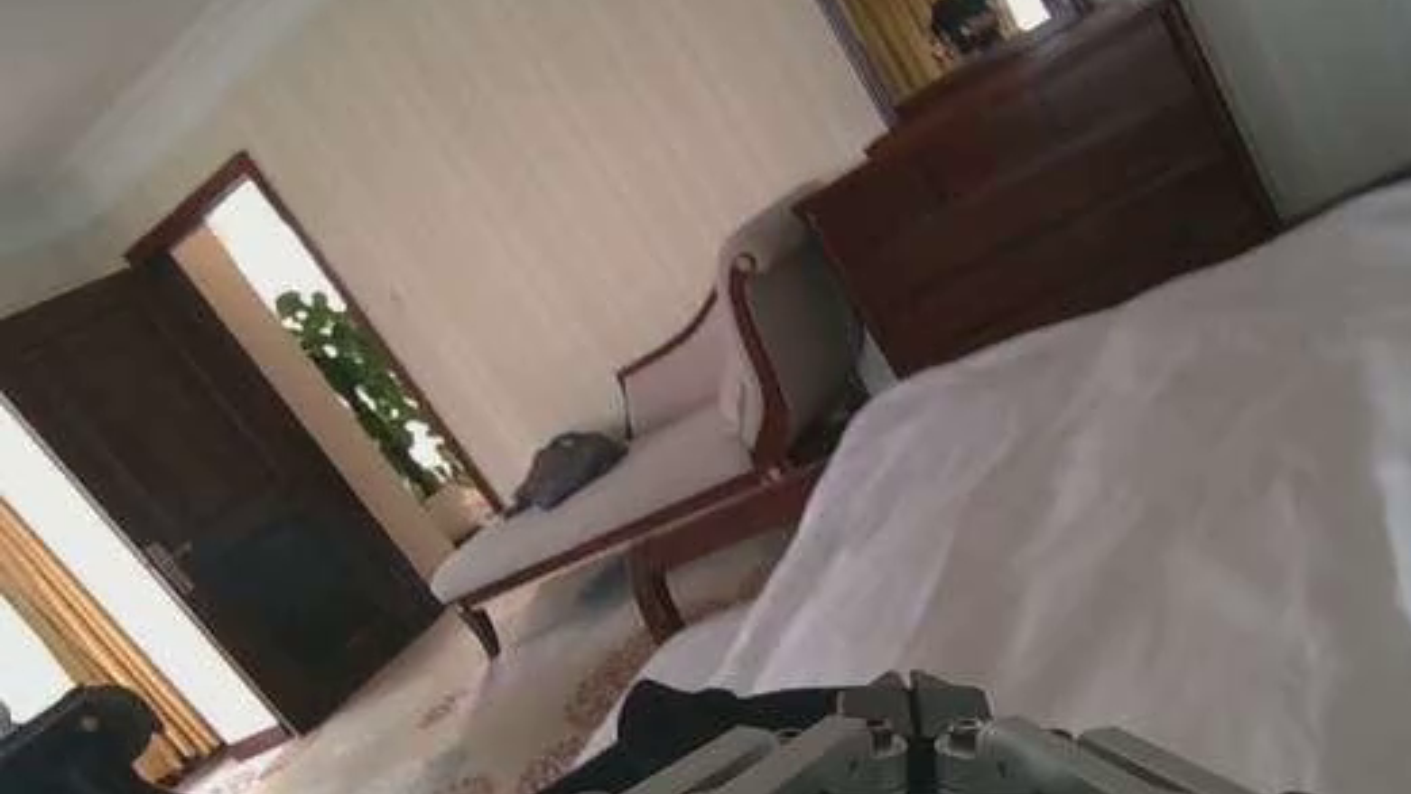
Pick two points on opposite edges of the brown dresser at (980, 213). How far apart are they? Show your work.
Actual span ~ 110.7 cm
Opposite edges: (843, 274), (1225, 107)
Apparent span = sqrt((1225 - 843)**2 + (274 - 107)**2) = 417 px
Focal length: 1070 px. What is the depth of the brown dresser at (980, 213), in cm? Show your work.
Distance from the camera = focal length * actual span / apparent span = 1070 * 110.7 / 417 = 284.1 cm
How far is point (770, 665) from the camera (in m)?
1.050
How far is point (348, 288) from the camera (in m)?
4.278
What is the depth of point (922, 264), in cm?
299.8
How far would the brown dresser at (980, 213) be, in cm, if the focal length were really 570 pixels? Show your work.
Distance from the camera = focal length * actual span / apparent span = 570 * 110.7 / 417 = 151.3 cm
